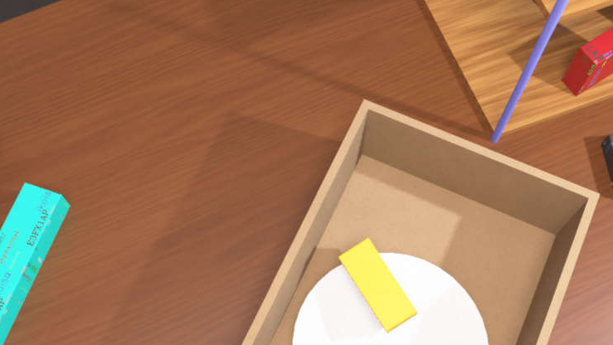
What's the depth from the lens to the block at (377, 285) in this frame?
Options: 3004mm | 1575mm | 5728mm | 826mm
826mm
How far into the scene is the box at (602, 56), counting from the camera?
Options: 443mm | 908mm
908mm
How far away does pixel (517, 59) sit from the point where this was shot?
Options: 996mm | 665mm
996mm
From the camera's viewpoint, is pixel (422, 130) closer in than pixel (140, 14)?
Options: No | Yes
Yes
